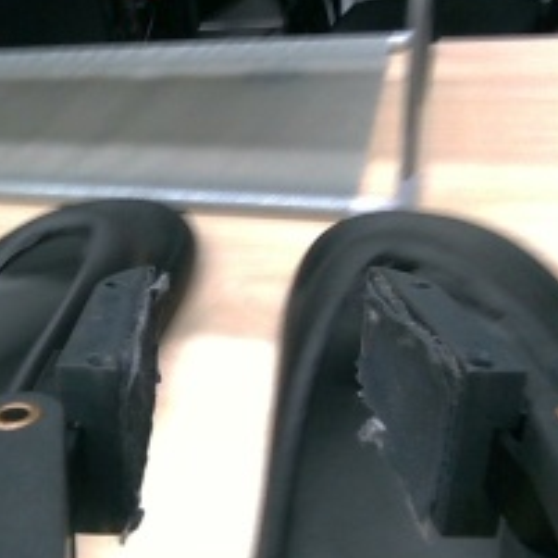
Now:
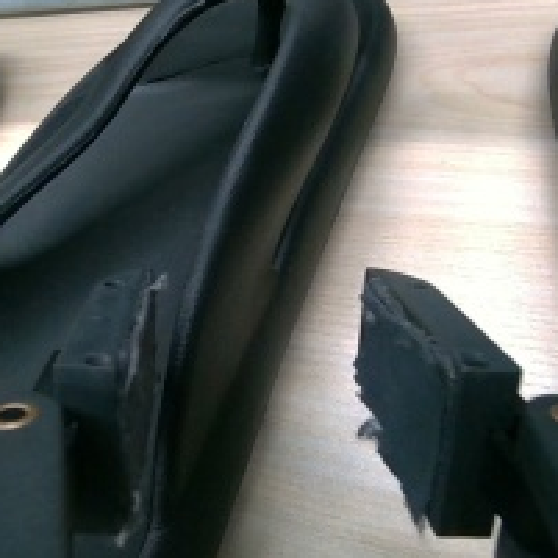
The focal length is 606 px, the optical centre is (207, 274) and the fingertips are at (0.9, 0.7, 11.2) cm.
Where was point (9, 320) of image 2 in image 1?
out of view
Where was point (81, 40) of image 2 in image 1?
out of view
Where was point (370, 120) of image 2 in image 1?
[166, 322]
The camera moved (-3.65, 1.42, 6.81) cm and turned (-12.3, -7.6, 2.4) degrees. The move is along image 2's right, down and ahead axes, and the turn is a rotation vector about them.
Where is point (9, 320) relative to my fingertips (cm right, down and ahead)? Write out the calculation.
In image 1: out of view, so can't triangulate
Depth by eye ≈ 17.8 cm
Right of the camera = (x - centre x) × depth / focal length = (9 - 207) × 17.8 / 606 = -5.8 cm
Down from the camera = (y - centre y) × depth / focal length = (320 - 274) × 17.8 / 606 = 1.4 cm
From the fingertips = (right, down, depth) - fingertips = (-5.8, 1.4, 17.8) - (0.9, 0.7, 11.2) = (-6.7, 0.7, 6.6) cm
If I closed now, would that point be between the fingertips? no
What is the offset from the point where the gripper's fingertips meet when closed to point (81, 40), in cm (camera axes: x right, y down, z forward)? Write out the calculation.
In image 1: out of view, so can't triangulate
Depth by eye ≈ 30.0 cm
Right of the camera = (x - centre x) × depth / focal length = (81 - 207) × 30.0 / 606 = -6.2 cm
Down from the camera = (y - centre y) × depth / focal length = (40 - 274) × 30.0 / 606 = -11.6 cm
From the fingertips = (right, down, depth) - fingertips = (-6.2, -11.6, 30.0) - (0.9, 0.7, 11.2) = (-7.1, -12.3, 18.8) cm
If I closed now, would that point be between the fingertips? no
